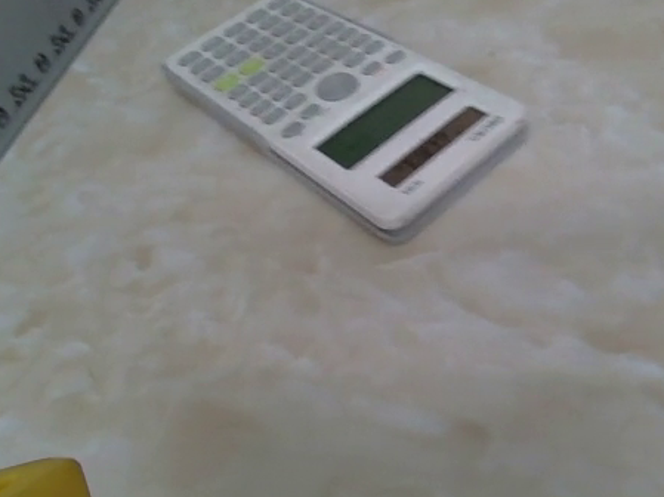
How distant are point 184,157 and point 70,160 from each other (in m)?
0.06

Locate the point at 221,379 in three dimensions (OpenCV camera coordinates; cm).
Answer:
(-3.7, 4.4, 19.5)

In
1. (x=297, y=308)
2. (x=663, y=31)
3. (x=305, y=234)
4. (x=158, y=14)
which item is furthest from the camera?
(x=158, y=14)

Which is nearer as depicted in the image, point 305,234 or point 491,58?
point 305,234

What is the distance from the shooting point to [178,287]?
0.23 metres

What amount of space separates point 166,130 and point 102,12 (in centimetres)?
21.8

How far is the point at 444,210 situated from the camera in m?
0.22

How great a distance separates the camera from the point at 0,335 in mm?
230

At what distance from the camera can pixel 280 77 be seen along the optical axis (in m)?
0.27

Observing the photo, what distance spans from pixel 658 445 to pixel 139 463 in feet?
0.50

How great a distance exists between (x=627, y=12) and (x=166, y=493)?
28.0cm

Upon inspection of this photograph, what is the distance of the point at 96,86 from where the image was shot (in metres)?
0.33

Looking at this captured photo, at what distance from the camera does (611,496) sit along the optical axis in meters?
0.14

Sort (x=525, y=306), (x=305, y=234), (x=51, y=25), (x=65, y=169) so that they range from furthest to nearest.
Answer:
(x=51, y=25), (x=65, y=169), (x=305, y=234), (x=525, y=306)

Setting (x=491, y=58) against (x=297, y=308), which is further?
(x=491, y=58)

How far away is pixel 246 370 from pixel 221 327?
22 mm

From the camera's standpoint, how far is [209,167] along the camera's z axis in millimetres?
265

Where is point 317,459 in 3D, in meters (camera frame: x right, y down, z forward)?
(-0.004, 0.062, 0.169)

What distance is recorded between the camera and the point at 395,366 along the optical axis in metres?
0.18

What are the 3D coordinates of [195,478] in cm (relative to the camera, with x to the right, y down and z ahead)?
(-4.1, 7.0, 17.5)

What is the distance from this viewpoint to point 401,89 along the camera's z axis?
9.72 inches

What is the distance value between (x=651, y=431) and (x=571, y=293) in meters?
0.05

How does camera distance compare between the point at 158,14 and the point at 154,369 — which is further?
the point at 158,14
